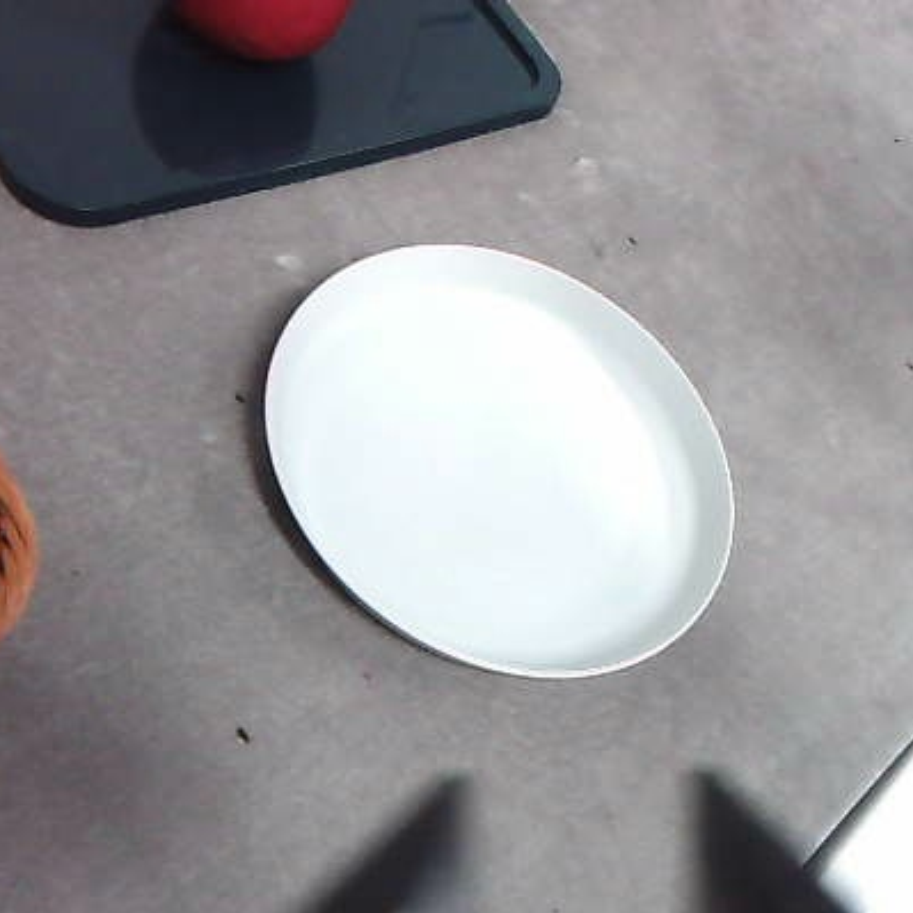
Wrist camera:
would the plate at (502, 463) be more than 20 in across
Yes or no?
Answer:
no
Compute the depth of the plate at (502, 463) in camera coordinates. Report lengths in inches. Just the number.
Answer:
15.8
